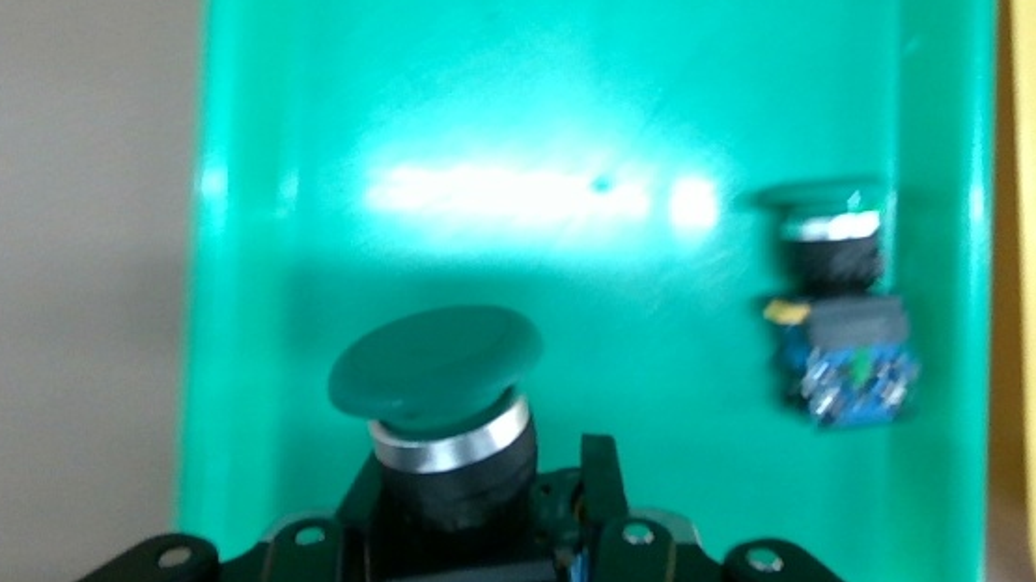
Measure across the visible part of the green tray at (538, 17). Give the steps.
True size: about 25.0 cm
Edges: (197, 188), (988, 215)
Size in pixels = sqrt((988 - 197)^2 + (215 - 188)^2) = 791 px
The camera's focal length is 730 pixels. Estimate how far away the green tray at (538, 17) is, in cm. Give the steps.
Distance from the camera = focal length * true size / size in pixels = 730 * 25.0 / 791 = 23.1 cm
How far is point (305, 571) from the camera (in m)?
0.108
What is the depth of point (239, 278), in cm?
22.5
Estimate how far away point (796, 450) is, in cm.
25.2
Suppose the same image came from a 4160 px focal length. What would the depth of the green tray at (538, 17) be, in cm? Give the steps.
Distance from the camera = focal length * true size / size in pixels = 4160 * 25.0 / 791 = 131.5 cm
